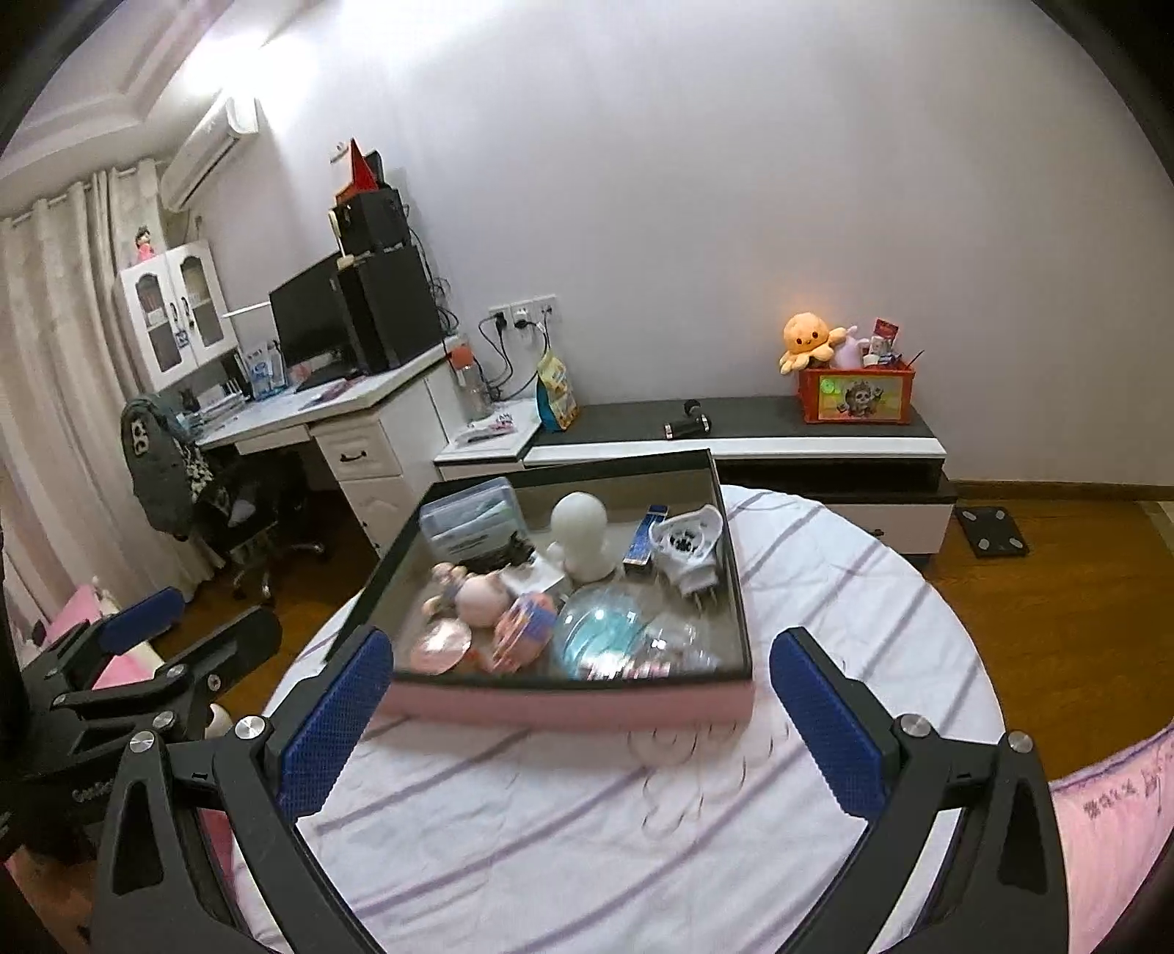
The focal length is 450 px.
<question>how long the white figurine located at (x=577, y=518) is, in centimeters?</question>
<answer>7 cm</answer>
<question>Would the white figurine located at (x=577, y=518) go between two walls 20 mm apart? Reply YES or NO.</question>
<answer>NO</answer>
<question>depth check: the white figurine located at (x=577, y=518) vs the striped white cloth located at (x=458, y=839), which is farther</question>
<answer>The white figurine</answer>
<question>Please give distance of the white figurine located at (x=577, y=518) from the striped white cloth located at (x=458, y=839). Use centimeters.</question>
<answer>23 cm</answer>
